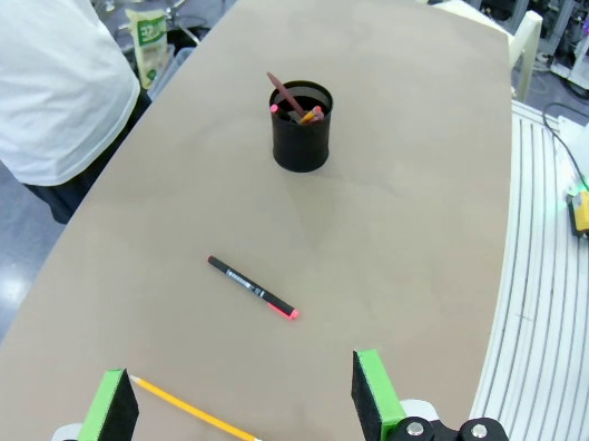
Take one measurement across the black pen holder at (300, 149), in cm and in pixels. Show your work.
Actual size ~ 12.8 cm
Edge pixels: (301, 80), (301, 172)
Size in the image = 172 - 80 = 92 px
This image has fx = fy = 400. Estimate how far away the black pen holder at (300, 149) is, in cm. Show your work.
Depth = focal length * actual size / size in the image = 400 * 12.8 / 92 = 55.7 cm
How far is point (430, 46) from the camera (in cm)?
65.4
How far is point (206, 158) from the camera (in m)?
0.593
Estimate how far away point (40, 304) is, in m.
0.526
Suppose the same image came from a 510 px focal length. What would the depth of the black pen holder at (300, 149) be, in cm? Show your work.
Depth = focal length * actual size / size in the image = 510 * 12.8 / 92 = 71.0 cm
